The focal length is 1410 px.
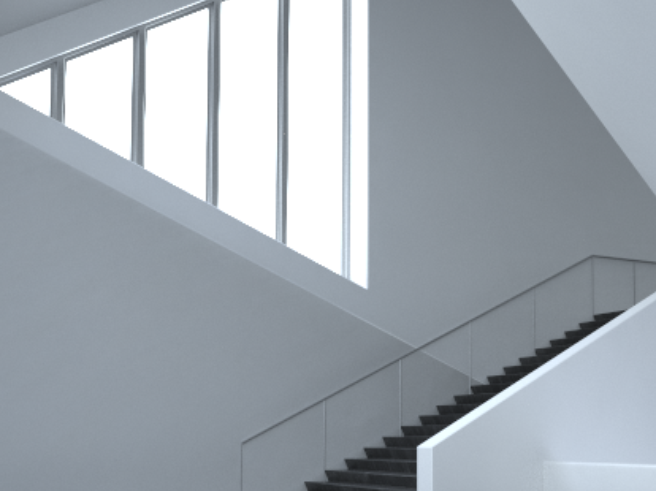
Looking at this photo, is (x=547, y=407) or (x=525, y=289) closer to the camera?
(x=547, y=407)

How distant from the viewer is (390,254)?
903 inches

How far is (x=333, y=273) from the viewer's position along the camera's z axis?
73.0ft

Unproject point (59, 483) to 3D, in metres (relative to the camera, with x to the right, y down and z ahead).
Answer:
(-3.62, 3.23, 19.23)

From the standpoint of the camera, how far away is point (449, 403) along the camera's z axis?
2334 cm

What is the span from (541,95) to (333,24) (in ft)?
14.1

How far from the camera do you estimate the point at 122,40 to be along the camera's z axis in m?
21.1

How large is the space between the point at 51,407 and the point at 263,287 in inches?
152

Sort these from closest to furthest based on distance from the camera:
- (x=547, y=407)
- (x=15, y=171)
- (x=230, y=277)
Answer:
(x=547, y=407)
(x=15, y=171)
(x=230, y=277)

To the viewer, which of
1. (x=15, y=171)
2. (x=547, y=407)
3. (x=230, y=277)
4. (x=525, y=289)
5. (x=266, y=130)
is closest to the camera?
(x=547, y=407)

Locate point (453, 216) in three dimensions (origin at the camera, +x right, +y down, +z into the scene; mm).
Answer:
(2149, -498, 23836)

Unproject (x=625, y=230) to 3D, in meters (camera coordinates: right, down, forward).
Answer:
(5.62, -0.29, 26.30)

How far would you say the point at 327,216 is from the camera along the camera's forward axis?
75.6 ft

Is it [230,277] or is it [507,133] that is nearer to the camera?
[230,277]

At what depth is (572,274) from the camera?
83.2 ft

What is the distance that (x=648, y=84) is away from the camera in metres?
15.5

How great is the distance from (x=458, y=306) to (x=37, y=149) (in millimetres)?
7795

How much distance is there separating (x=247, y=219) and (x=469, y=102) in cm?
477

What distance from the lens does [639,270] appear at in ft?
86.6

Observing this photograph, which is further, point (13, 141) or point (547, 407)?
point (13, 141)

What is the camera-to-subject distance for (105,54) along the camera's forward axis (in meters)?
21.0

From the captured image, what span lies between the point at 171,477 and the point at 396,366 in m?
4.43

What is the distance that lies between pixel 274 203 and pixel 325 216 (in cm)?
101
